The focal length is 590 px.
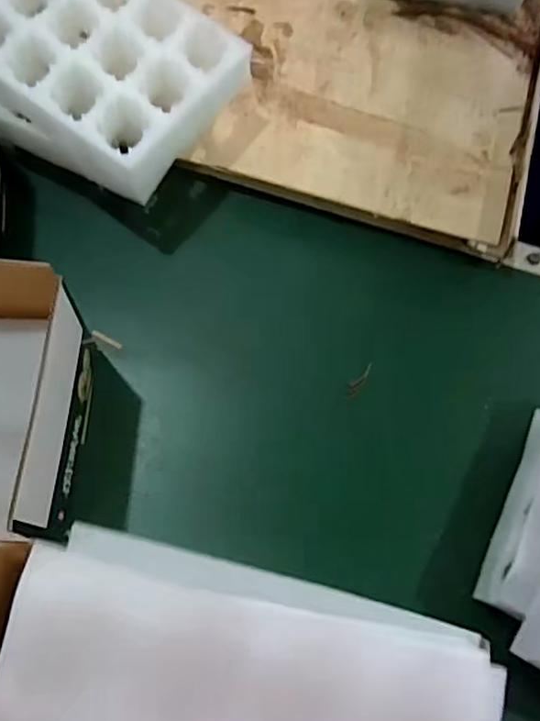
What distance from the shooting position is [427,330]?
28.21 inches

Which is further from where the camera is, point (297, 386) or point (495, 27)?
point (495, 27)

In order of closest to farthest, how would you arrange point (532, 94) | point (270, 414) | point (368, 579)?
point (368, 579), point (270, 414), point (532, 94)

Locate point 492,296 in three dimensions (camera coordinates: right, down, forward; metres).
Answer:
(0.275, -0.078, 0.738)

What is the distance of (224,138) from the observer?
2.440ft

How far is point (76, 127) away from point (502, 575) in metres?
0.631

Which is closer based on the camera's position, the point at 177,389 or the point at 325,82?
the point at 177,389

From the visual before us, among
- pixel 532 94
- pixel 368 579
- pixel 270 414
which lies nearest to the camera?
pixel 368 579

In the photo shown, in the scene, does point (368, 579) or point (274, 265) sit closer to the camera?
point (368, 579)

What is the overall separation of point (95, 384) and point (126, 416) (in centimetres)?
5.2

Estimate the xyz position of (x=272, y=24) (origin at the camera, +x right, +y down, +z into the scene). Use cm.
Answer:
(0.3, -44.8, 79.3)

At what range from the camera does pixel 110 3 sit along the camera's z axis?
688 millimetres

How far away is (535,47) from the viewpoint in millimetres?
804

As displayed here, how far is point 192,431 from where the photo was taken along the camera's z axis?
672 mm

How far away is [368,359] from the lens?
2.324 feet

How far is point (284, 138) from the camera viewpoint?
2.457 ft

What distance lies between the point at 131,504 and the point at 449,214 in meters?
0.506

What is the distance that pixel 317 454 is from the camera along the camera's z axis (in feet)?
2.248

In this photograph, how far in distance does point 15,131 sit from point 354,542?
62.3 centimetres

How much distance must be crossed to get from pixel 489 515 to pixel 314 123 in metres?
0.517

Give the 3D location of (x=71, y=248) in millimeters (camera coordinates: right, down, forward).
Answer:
(-242, -136, 712)

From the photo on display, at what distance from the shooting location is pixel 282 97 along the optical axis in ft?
2.518

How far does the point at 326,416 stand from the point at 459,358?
7.00 inches
